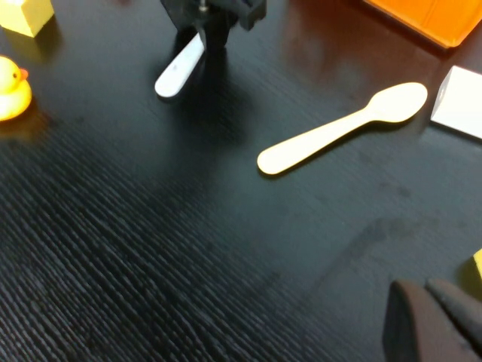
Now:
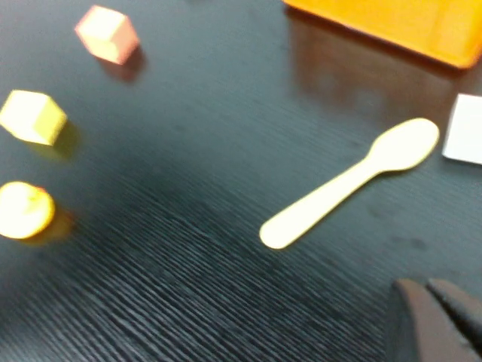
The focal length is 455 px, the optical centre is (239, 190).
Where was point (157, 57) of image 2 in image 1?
out of view
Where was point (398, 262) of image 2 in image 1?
[383, 204]
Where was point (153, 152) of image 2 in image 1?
[150, 67]
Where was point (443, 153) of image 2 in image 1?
[432, 118]
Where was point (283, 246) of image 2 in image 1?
[277, 175]
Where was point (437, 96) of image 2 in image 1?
[429, 70]
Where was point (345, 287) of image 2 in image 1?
[333, 219]
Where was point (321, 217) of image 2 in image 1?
[316, 154]
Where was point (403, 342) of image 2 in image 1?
on the gripper
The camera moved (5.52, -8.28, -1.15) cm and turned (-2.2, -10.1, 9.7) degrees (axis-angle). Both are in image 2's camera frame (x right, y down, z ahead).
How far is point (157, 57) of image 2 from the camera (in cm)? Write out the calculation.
Match in image 1: out of view, so can't triangulate
Estimated depth ≈ 48.1 cm
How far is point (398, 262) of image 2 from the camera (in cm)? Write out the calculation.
Match in image 1: (383, 204)
Lens distortion: small
Without the rotation = (383, 204) rotated by (2.2, 10.1, -9.7) degrees = (476, 153)
Shift in y = 153 − 262 = -109 px
Pixels from centre = 153 − 190 = -37 px
Depth = (focal length × move down − pixels from centre × move ahead) / shift = (455 × (-8.28) − (-37) × (-1.15)) / (-109) = (-3767.4 − 42.55) / (-109) = -3809.95 / (-109) = 35.0 cm
